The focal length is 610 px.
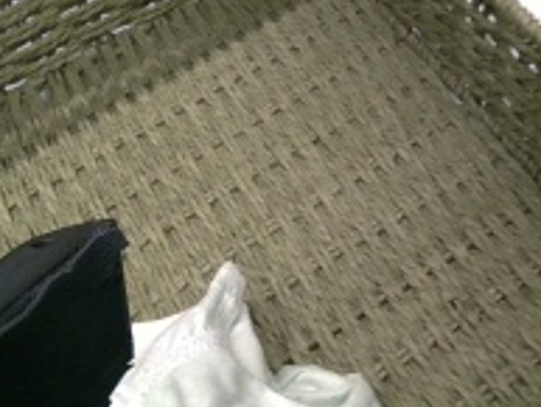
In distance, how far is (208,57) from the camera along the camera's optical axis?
0.972ft

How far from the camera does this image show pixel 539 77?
179 mm

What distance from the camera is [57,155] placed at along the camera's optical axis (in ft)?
0.948

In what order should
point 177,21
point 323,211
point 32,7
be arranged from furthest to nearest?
point 177,21 → point 32,7 → point 323,211

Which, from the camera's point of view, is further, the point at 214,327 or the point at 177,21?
the point at 177,21

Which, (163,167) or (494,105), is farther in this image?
(163,167)

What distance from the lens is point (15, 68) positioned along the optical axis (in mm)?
306

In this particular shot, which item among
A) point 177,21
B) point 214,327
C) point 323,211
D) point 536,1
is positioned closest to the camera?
point 214,327

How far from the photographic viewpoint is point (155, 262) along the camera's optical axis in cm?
24.8

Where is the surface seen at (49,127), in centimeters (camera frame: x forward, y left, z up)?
(29.8, 9.8, 3.4)

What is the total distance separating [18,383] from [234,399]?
0.102 m

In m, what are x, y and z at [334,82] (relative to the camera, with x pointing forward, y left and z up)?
(0.267, -0.029, 0.053)

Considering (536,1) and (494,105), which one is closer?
(494,105)

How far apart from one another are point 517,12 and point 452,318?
0.332 feet

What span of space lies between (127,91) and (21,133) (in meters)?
0.051

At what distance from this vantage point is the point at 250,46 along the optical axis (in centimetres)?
29.0

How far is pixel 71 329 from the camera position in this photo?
0.269 feet

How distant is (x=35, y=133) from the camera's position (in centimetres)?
29.9

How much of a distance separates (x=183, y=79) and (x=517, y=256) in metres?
0.169

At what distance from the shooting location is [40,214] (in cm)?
27.5

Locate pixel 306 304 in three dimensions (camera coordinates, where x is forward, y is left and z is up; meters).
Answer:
(0.220, -0.014, -0.036)

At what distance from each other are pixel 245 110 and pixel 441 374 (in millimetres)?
143

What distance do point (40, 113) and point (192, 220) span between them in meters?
0.101
